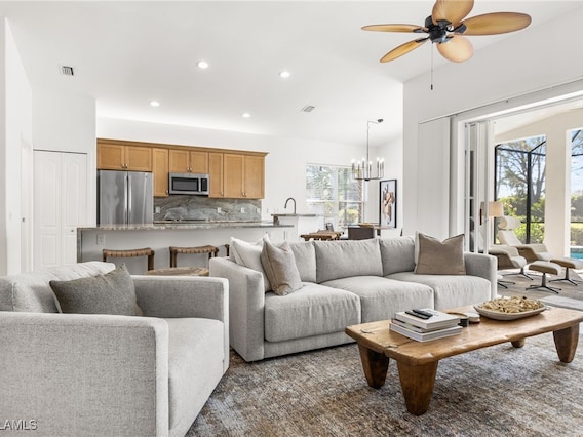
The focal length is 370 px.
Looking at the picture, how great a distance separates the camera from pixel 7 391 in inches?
53.1

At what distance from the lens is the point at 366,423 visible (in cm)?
179

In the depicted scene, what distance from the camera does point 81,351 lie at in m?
1.35

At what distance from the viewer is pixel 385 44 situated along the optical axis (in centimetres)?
433

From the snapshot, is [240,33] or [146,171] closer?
[240,33]

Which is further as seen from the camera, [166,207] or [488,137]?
[166,207]

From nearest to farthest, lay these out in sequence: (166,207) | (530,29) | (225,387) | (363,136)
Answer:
1. (225,387)
2. (530,29)
3. (166,207)
4. (363,136)

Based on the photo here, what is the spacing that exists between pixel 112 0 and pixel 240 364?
3.55 meters

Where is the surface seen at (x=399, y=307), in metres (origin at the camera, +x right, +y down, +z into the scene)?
(0.87, 0.72, 2.96)

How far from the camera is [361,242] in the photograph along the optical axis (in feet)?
12.1

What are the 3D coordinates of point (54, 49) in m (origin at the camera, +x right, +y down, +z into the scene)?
(-2.79, -1.99, 4.37)

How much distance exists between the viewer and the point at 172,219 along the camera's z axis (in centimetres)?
714

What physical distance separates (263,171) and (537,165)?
612 cm

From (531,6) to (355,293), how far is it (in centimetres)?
317

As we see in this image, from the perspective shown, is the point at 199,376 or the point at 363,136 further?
the point at 363,136

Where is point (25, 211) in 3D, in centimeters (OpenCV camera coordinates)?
(-365, -9, 507)

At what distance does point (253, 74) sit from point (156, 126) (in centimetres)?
270

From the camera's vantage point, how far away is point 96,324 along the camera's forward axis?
4.48ft

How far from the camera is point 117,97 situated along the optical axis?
5.83m

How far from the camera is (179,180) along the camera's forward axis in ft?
22.6

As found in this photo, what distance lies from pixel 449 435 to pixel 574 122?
7.75m

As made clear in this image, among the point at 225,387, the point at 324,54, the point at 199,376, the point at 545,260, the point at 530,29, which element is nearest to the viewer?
the point at 199,376

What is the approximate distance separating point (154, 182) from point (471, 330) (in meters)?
5.96
